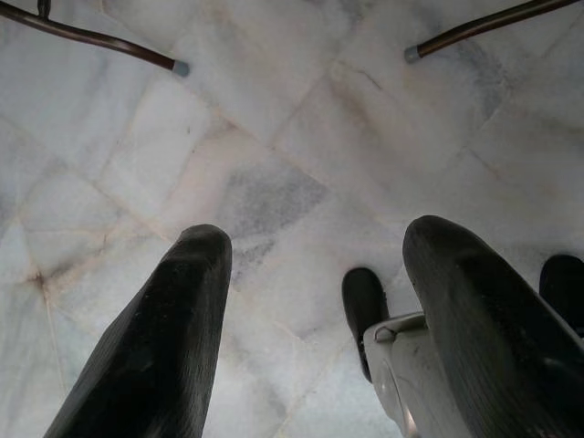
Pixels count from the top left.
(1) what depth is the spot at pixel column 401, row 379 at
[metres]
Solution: Approximately 0.277 metres.
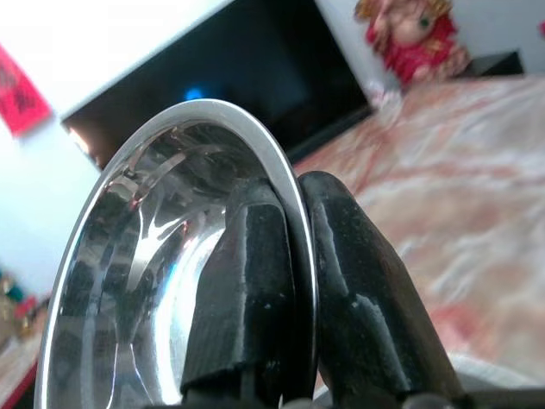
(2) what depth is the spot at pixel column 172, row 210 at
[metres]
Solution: Approximately 0.161 metres.
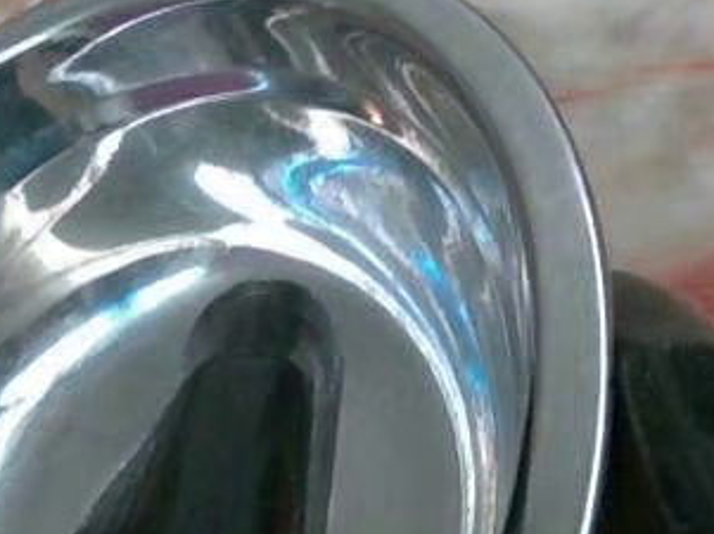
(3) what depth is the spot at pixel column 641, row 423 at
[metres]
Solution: Approximately 0.071 metres.
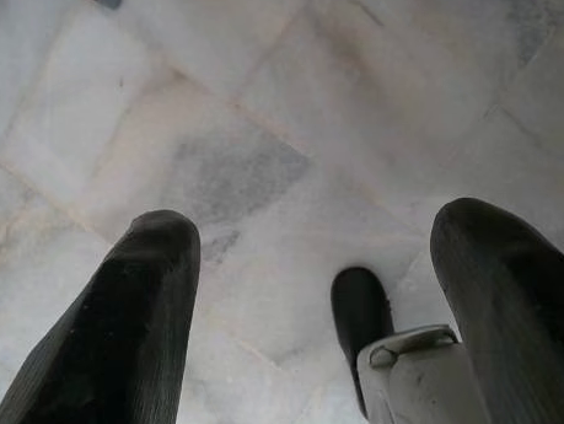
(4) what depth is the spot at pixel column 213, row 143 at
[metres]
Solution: Approximately 0.668 metres.
